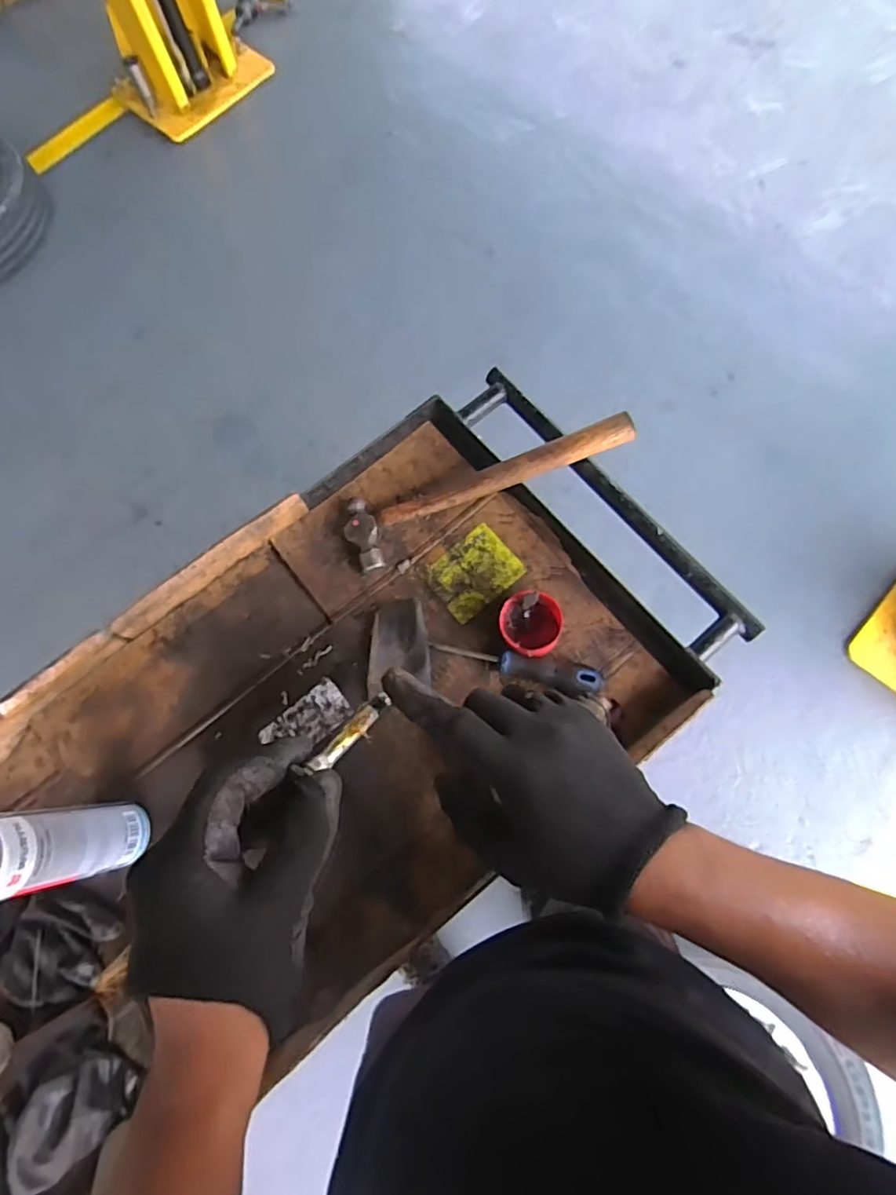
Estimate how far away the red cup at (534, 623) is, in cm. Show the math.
Opposite edges: (530, 589), (530, 657)
Real size parallel to the image plane ≈ 7.3 cm
Apparent size = 657 - 589 = 68 px
Focal length ≈ 580 px
Depth = focal length · real size / apparent size = 580 · 7.3 / 68 = 62.3 cm
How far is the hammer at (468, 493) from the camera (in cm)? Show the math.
Opposite edges: (352, 549), (627, 413)
Real size parallel to the image plane ≈ 35.1 cm
Apparent size = √((627 - 352)² + (549 - 413)²) = 307 px
Depth = focal length · real size / apparent size = 580 · 35.1 / 307 = 66.3 cm
